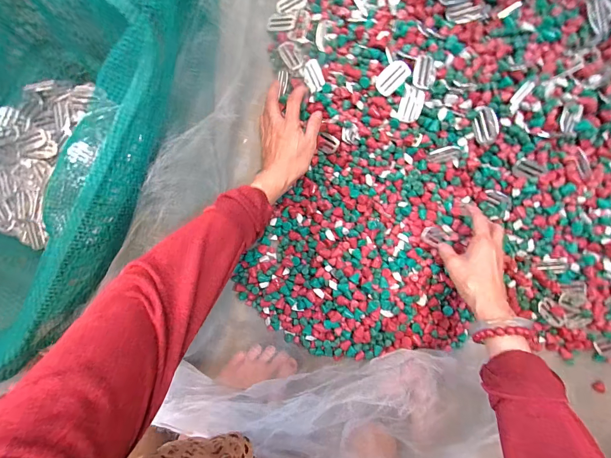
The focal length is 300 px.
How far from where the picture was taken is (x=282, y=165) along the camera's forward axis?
1.305 ft

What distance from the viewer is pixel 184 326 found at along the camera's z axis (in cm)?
23.1

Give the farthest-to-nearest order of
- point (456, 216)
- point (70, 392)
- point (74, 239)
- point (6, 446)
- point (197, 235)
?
point (456, 216) > point (74, 239) > point (197, 235) > point (70, 392) > point (6, 446)

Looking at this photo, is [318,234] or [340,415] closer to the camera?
[340,415]

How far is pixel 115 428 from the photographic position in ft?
0.518

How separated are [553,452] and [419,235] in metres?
0.265

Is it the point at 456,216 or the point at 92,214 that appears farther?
the point at 456,216

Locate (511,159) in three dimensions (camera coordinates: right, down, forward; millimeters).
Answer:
(285, -97, 412)

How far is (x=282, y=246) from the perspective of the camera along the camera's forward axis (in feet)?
1.518

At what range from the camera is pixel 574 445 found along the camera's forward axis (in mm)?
252

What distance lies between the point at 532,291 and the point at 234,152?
50.1 centimetres

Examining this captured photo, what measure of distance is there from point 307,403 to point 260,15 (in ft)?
1.717

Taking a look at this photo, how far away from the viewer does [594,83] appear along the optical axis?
0.366m

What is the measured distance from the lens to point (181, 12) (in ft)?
1.097

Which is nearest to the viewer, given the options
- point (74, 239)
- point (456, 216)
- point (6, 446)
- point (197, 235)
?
point (6, 446)

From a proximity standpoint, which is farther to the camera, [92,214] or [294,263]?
[294,263]

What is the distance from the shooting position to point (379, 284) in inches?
17.34

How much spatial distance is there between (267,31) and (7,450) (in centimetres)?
53.3

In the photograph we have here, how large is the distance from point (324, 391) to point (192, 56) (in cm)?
42.4

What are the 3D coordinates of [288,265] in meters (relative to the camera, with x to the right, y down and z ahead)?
(-0.027, 0.056, 0.459)

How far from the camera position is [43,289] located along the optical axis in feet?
1.024

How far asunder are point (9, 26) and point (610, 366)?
1.044 m

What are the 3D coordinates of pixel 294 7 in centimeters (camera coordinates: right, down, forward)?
(-1.8, -33.8, 45.6)
